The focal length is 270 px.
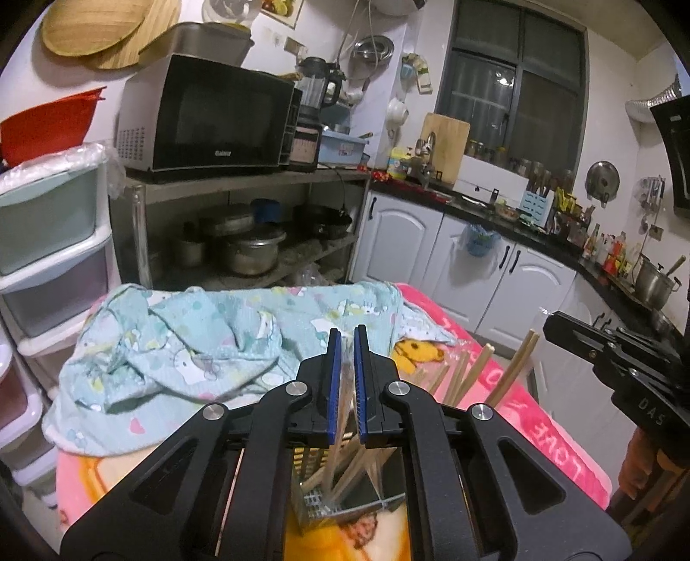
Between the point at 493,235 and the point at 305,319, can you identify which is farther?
the point at 493,235

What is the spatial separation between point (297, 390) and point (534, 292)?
1.471 m

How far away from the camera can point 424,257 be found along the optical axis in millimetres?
1373

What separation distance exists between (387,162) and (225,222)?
51.79 inches

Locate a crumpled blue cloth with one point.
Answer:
(207, 345)

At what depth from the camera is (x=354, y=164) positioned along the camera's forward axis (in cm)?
126.5

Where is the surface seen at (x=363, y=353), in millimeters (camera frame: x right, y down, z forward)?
(7, 29, 96)

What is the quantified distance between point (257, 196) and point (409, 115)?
123.3 cm

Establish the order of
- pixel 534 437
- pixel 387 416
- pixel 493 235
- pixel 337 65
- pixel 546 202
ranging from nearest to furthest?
pixel 387 416 < pixel 534 437 < pixel 337 65 < pixel 493 235 < pixel 546 202

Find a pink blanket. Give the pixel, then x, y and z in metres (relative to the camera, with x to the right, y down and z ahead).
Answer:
(541, 432), at (0.358, 0.287, 0.320)

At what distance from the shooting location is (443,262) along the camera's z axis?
133.1 centimetres

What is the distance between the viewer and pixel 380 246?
1.470 metres

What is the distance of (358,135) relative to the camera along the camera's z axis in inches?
60.27

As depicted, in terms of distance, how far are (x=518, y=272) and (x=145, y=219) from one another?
4.878ft

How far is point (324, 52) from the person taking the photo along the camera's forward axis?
1.066 meters

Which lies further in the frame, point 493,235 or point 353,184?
point 353,184

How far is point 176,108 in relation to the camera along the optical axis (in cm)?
37.4

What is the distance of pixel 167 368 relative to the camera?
28.6 cm

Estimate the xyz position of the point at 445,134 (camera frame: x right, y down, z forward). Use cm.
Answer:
(68.3, -94.6, 152.7)
